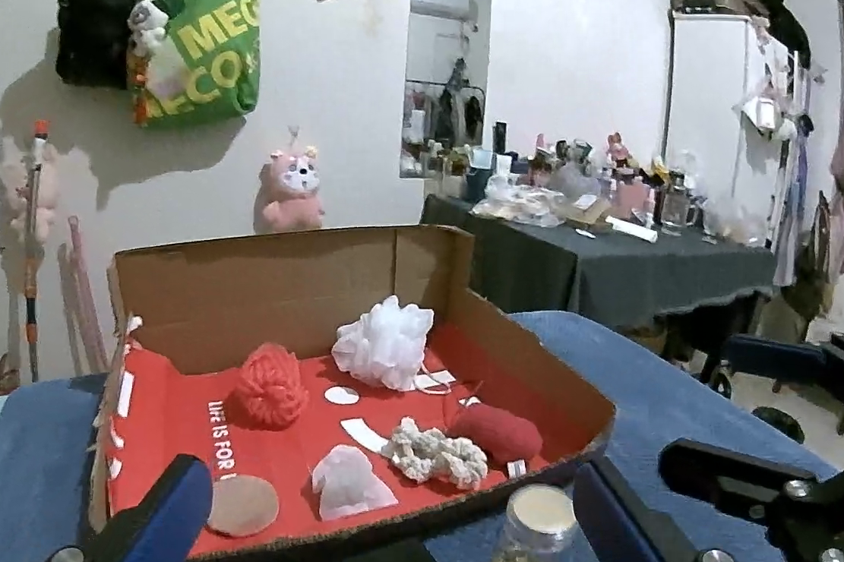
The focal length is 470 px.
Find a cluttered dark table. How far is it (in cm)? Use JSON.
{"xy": [622, 272], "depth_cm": 95.9}
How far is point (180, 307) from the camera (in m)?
0.416
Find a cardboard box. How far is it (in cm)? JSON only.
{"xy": [273, 295], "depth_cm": 45.1}
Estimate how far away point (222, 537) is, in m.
0.270
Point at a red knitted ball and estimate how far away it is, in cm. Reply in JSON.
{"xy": [270, 387], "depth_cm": 37.0}
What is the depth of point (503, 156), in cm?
135.5
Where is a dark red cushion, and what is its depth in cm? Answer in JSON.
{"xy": [501, 439], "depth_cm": 35.0}
